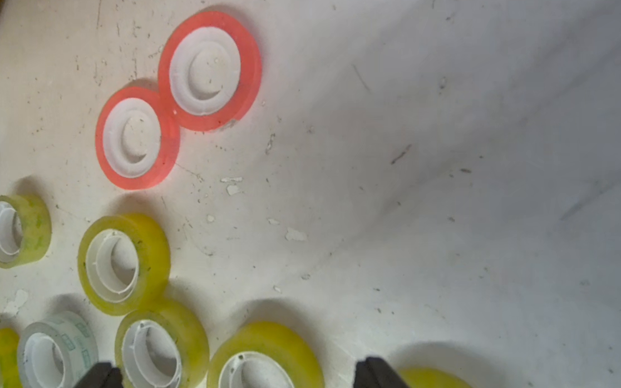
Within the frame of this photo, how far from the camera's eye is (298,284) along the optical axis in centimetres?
17.2

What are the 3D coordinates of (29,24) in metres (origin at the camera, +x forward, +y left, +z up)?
(0.209, 0.185, 0.105)

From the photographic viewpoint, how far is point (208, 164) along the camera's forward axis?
7.14 inches

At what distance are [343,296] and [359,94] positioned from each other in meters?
0.079

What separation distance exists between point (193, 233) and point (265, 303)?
0.049 m

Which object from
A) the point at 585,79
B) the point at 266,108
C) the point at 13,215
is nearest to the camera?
the point at 585,79

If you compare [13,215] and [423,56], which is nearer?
[423,56]

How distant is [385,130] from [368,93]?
1.6 cm

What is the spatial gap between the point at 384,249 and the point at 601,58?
0.303ft

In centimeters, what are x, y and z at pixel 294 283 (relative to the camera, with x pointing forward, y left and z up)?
(17.2, 0.9, -3.7)

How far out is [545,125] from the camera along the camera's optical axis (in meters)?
0.147

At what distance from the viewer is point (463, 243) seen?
0.155 m

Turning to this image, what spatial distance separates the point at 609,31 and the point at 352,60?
8.1 centimetres

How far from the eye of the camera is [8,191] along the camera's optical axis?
222 mm

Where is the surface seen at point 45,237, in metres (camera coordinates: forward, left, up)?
(0.208, 0.165, -0.026)

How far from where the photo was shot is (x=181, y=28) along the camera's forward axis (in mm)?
174

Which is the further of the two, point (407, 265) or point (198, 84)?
point (198, 84)

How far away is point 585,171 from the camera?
0.145 metres

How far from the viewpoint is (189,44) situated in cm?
17.7

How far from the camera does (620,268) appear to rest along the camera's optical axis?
0.144 metres

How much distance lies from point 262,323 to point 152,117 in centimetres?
11.0

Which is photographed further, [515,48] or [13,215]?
[13,215]

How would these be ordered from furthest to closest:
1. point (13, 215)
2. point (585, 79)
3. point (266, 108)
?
point (13, 215) → point (266, 108) → point (585, 79)
